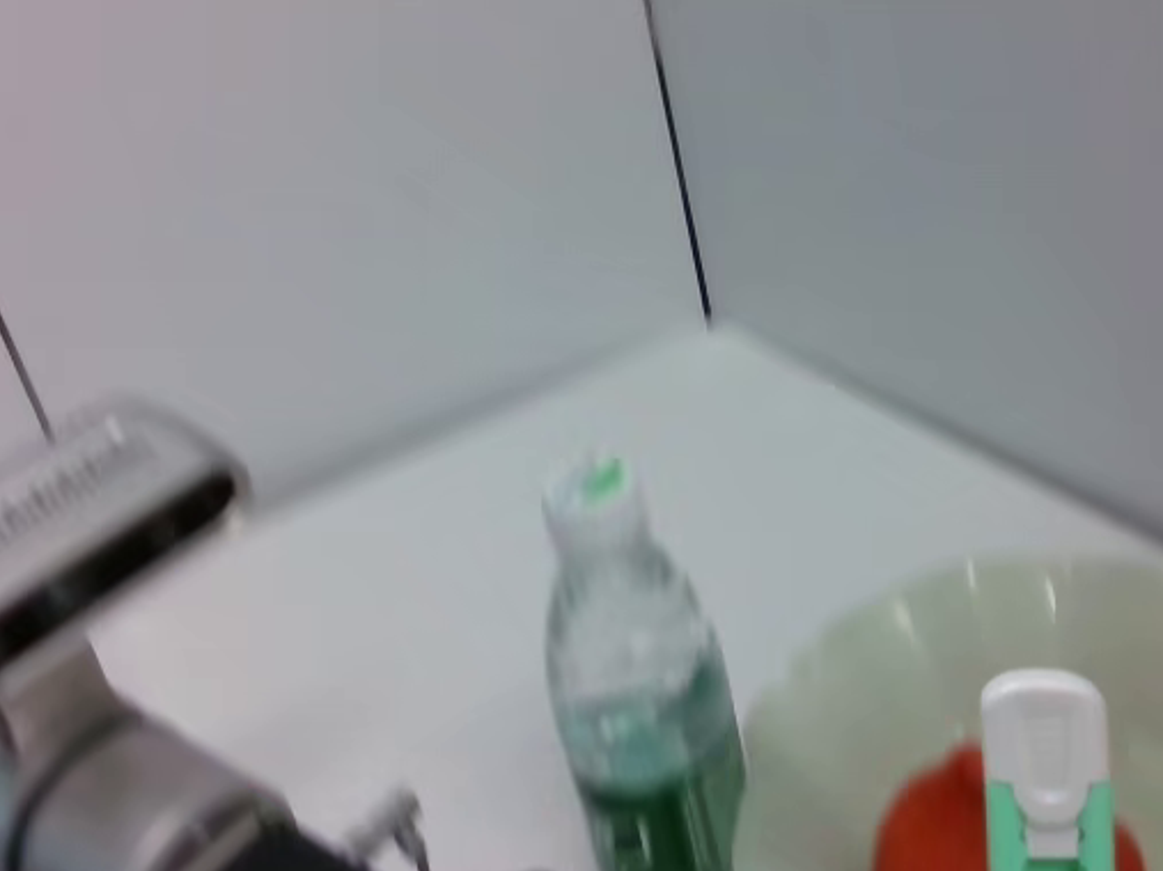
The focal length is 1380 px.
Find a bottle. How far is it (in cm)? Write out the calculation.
Pixel: (634, 658)
Opposite edges: (550, 695), (721, 659)
Apparent span = √((721 − 550)² + (695 − 659)²) = 175 px
Real span ≈ 5.7 cm
Depth = focal length × real span ÷ apparent span = 1380 × 5.7 ÷ 175 = 44.9 cm
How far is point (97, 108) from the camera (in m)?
0.730
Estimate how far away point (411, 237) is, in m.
0.832
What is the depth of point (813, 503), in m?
0.723
